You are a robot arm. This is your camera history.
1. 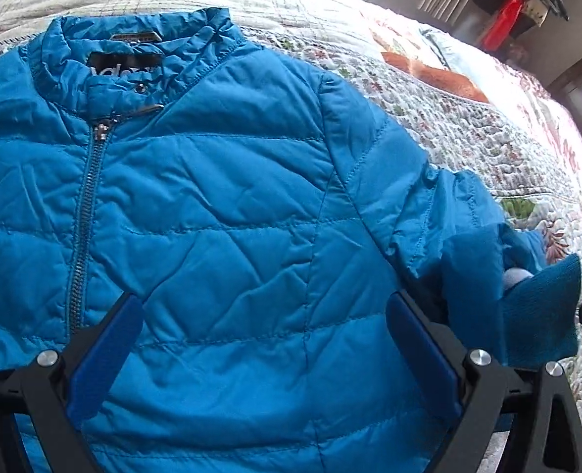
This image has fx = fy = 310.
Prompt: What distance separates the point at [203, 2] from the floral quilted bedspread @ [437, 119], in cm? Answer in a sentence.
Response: In the real scene, the point at [203, 2] and the floral quilted bedspread @ [437, 119] are separated by 31.1 cm, point to point.

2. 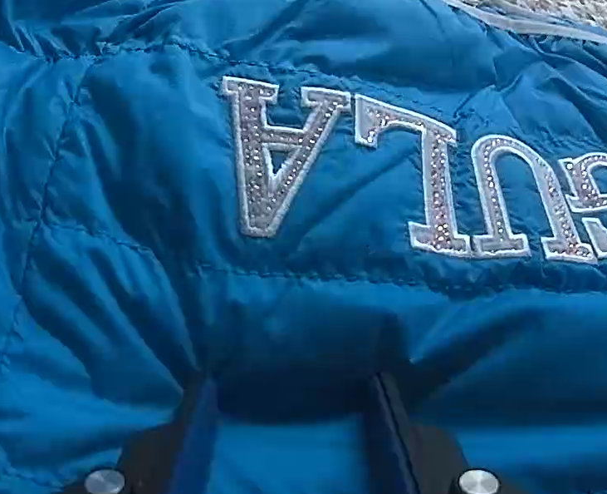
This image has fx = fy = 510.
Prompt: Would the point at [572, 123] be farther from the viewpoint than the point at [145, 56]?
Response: Yes

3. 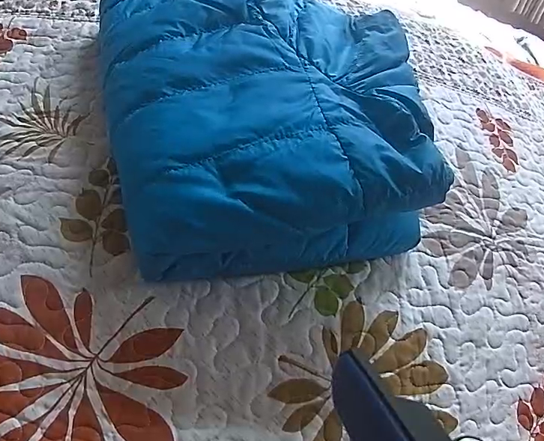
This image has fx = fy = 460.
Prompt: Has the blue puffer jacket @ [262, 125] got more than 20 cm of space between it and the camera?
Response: Yes

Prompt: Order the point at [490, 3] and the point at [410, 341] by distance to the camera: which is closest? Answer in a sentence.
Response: Of the point at [490, 3] and the point at [410, 341], nearest the camera position is the point at [410, 341].

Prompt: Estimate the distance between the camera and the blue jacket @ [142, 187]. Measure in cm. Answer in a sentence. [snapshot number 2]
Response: The distance between the camera and the blue jacket @ [142, 187] comes out to 13.4 cm.

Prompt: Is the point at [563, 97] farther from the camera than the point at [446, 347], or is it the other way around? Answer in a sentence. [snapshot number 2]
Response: Given the point at [563, 97] and the point at [446, 347], the farther one from the lens is the point at [563, 97].

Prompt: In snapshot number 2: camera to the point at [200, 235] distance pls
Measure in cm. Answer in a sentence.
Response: The photo places the point at [200, 235] at a depth of 13.1 cm.

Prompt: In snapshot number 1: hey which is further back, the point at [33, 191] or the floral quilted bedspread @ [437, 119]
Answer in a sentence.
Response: In terms of distance to the camera, between the point at [33, 191] and the floral quilted bedspread @ [437, 119] the larger belongs to the floral quilted bedspread @ [437, 119].

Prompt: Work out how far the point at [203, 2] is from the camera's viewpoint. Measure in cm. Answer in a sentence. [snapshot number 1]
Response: Looking through the camera, the point at [203, 2] is about 26.1 cm away.

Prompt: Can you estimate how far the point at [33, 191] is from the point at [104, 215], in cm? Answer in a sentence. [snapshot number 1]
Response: Measured in 3D, the distance from the point at [104, 215] to the point at [33, 191] is 5.6 cm.

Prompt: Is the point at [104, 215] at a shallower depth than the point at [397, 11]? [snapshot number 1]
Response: Yes

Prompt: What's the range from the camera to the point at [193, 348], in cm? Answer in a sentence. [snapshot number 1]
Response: The scene depth at the point at [193, 348] is 14.5 cm.

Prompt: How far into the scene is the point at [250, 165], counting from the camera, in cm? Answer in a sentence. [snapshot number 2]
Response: The point at [250, 165] is at a depth of 14.0 cm.

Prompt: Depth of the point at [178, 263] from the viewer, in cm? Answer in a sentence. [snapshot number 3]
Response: Relative to the camera, the point at [178, 263] sits at a depth of 29.4 cm.

